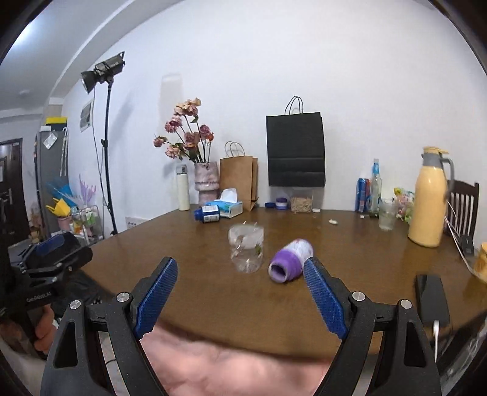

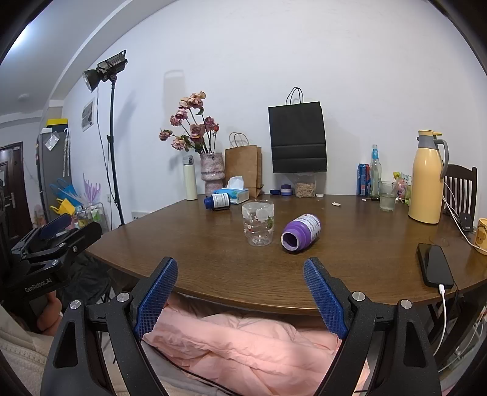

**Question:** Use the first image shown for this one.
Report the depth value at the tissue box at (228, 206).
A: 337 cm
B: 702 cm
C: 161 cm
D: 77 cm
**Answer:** D

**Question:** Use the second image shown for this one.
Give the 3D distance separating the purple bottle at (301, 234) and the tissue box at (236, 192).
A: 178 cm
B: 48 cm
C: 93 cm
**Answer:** B

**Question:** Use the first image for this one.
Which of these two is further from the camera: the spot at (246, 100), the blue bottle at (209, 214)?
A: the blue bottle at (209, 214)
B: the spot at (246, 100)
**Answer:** B

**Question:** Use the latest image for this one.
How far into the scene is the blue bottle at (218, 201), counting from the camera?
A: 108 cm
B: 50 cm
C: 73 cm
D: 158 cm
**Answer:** C

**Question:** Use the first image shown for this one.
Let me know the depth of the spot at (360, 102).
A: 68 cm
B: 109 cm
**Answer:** A

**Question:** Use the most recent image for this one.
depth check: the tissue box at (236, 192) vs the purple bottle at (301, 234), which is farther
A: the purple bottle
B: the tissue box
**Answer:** B

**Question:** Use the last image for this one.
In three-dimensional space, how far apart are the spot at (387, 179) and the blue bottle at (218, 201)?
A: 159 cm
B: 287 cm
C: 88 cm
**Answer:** C

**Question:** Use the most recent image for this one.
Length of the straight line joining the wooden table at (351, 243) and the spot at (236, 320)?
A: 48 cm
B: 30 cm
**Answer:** B

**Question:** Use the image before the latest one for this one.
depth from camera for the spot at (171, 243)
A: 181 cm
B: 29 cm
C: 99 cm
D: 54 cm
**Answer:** D

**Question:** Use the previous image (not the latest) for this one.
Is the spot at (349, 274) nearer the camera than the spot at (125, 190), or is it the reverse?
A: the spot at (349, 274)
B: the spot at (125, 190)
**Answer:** A

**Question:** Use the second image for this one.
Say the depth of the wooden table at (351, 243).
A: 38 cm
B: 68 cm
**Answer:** A

